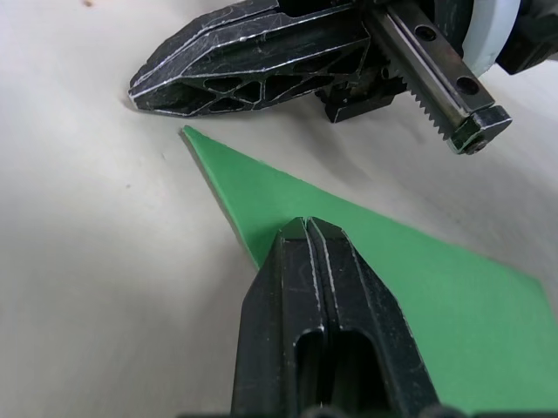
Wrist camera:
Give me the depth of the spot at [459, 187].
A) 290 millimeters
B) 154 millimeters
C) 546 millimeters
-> B
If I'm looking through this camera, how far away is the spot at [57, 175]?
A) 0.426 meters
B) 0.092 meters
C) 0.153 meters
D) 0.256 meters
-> B
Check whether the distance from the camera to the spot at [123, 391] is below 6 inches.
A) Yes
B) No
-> A
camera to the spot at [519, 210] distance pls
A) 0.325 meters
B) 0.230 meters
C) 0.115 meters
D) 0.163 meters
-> D
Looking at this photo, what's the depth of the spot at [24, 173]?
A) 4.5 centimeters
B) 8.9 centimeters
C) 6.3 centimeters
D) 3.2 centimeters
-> B
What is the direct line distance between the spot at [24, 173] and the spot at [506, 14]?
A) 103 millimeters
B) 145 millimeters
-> B
